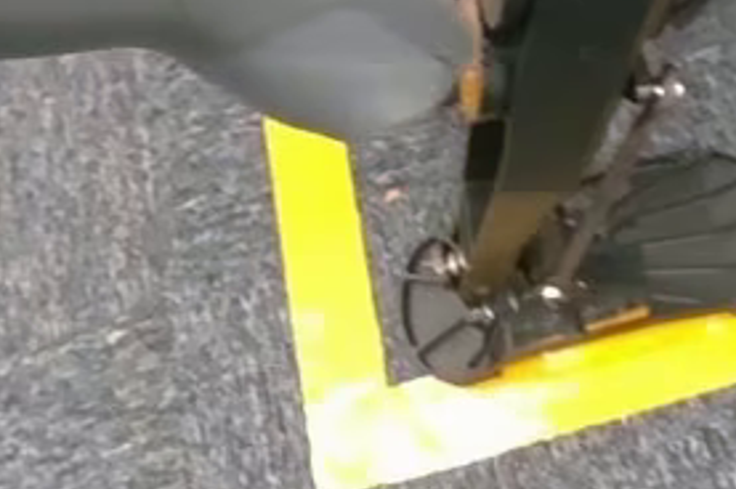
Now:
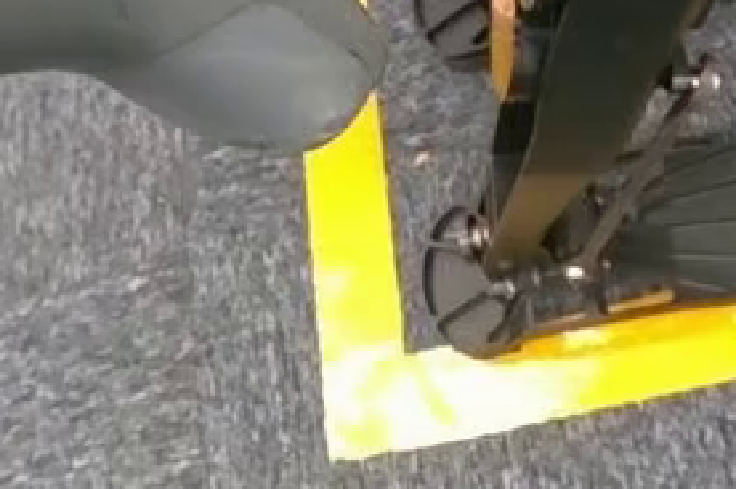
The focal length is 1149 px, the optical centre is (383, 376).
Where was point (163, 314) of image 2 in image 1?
[144, 365]
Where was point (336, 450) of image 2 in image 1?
[324, 487]
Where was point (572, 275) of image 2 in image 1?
[549, 295]
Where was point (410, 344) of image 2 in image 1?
[392, 376]
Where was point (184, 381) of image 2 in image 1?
[169, 429]
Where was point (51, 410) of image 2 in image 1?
[36, 467]
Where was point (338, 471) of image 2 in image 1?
out of view
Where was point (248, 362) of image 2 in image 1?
[231, 406]
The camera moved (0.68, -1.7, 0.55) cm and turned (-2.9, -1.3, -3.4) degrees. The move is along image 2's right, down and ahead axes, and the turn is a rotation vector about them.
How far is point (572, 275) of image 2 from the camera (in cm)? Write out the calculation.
Same point in image 1: (549, 295)
Lens distortion: small
With the camera's turn undone = (549, 295) rotated by (2.9, 1.3, 3.4) degrees = (583, 247)
Shift in y = 247 - 275 = -28 px
Pixels from centre = 247 - 376 = -129 px
Depth = (focal length · move down - pixels from centre · move ahead) / shift = (1149 · (-1.7) - (-129) · 0.55) / (-28) = (-1953.3 - (-70.95)) / (-28) = -1882.35 / (-28) = 67.2 cm
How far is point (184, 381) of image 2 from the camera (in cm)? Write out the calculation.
Same point in image 1: (169, 429)
Lens distortion: small
With the camera's turn undone = (169, 429) rotated by (2.9, 1.3, 3.4) degrees = (195, 359)
Shift in y = 359 - 381 = -22 px
Pixels from centre = 359 - 376 = -17 px
Depth = (focal length · move down - pixels from centre · move ahead) / shift = (1149 · (-1.7) - (-17) · 0.55) / (-22) = (-1953.3 - (-9.35)) / (-22) = -1943.95 / (-22) = 88.4 cm
